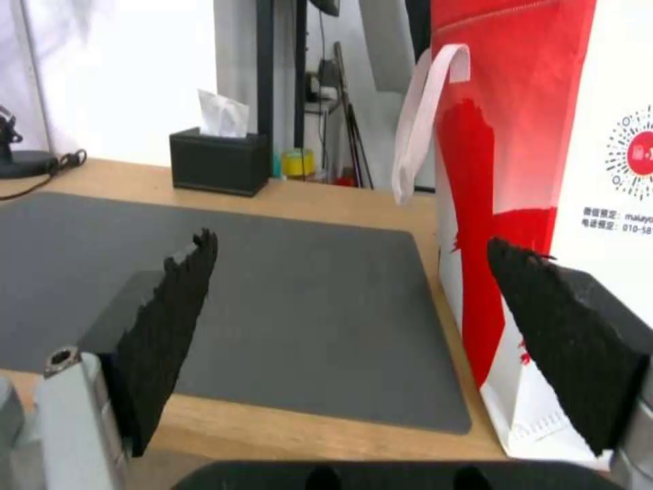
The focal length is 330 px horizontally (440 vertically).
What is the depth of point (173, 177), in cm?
77.7
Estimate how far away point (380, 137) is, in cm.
301.9
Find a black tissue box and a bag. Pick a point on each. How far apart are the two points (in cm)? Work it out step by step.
Black tissue box: at (230, 165), depth: about 74.8 cm
Bag: at (541, 123), depth: about 23.7 cm
Difference in the image plane: about 38.2 cm
Depth difference = 74.8 - 23.7 = 51.1 cm
Total distance = sqrt(difference in the image plane^2 + depth difference^2) = sqrt(38.2^2 + 51.1^2) = 63.8 cm
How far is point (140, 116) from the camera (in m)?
0.918
